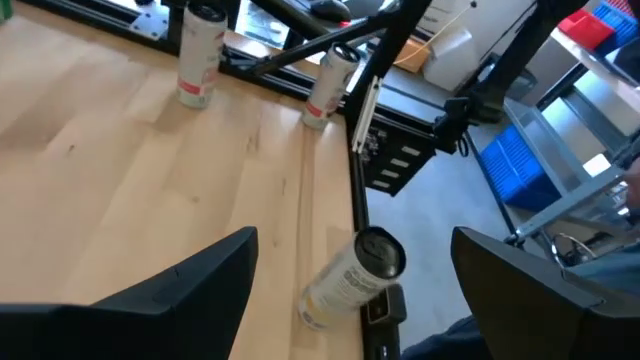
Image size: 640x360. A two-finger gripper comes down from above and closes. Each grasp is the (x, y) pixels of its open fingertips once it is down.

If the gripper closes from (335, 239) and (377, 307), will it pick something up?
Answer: Yes

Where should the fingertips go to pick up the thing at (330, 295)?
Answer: [[338, 236], [391, 298]]

